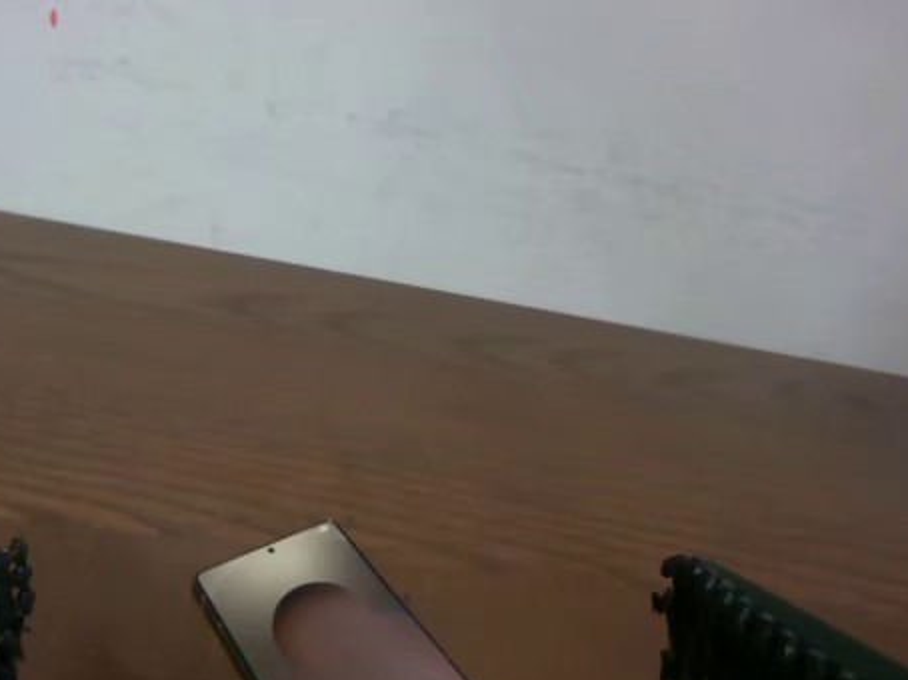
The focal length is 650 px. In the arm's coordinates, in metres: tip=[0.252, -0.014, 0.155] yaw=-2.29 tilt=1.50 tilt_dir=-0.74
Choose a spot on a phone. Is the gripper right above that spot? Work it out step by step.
Phone: at (341, 645)
Going straight down, the gripper lands: below the image
Offset right in the image ≈ 0.029 m
Offset up in the image ≈ 0.108 m
Image right, in the arm's axes = (cos(yaw), sin(yaw)) = (cos(-2.29), sin(-2.29)) = (-0.659, -0.752)
Image up, in the arm's axes = (-sin(yaw), cos(yaw)) = (0.752, -0.659)
Move = offset right · image right + offset up · image up = 0.029 · (-0.659, -0.752) + 0.108 · (0.752, -0.659) = (0.062, -0.093) m
Target = tip + move = (0.252, -0.014) + (0.062, -0.093) = (0.314, -0.107) m
Length of the move = √(0.062² + (-0.093)²) = 0.112 m
Lined up (within 0.02 m)? 0.112 ≥ 0.02, so no
